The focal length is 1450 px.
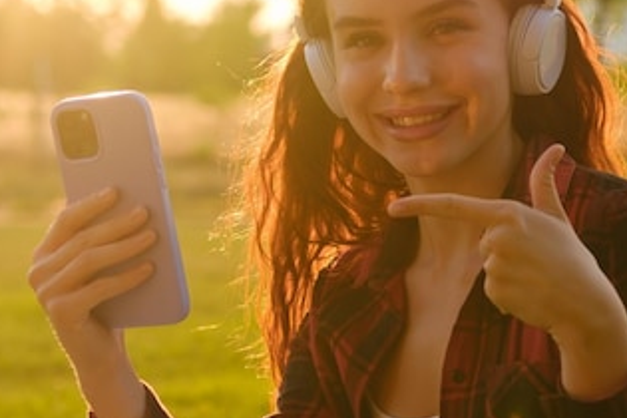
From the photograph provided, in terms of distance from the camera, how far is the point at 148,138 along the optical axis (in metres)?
2.32

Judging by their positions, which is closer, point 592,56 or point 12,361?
point 592,56

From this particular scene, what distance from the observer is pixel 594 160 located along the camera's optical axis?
233 centimetres

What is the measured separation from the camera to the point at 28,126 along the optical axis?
40250 millimetres

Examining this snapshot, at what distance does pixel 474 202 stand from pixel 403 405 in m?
0.63

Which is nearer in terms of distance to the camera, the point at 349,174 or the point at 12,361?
the point at 349,174

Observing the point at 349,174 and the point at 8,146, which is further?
the point at 8,146

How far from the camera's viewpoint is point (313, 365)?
242 cm

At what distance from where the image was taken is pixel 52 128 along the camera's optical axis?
2.39 meters

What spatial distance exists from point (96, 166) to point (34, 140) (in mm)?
32722

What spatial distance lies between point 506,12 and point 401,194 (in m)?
0.52

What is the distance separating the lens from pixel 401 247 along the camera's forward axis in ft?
7.94

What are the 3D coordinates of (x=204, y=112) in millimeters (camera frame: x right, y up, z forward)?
(-3156, 2783, 41611)

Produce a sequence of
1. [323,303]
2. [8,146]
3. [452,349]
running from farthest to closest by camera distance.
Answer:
[8,146] → [323,303] → [452,349]

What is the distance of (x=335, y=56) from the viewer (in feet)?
7.66

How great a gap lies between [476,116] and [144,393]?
739mm

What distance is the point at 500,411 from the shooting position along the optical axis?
1966 millimetres

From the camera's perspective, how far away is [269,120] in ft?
8.80

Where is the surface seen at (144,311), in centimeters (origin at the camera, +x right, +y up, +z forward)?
(-27, -17, 233)

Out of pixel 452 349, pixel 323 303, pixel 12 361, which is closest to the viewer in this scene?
pixel 452 349

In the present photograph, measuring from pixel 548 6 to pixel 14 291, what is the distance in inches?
357

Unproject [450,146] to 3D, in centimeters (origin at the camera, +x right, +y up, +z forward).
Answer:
(21, 9, 219)

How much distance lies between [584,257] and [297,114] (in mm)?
1009
